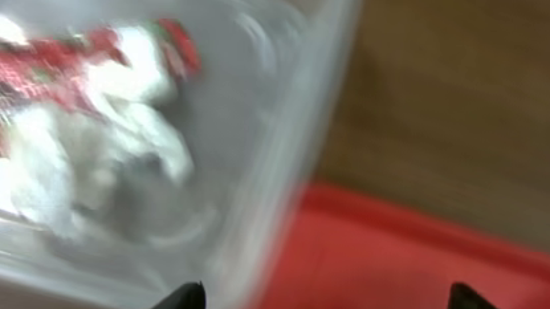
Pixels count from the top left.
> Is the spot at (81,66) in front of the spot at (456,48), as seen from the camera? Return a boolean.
True
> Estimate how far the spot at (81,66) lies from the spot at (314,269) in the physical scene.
Around 166 mm.
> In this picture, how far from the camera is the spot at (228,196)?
Around 249 mm.
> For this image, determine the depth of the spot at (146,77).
Around 226 mm.
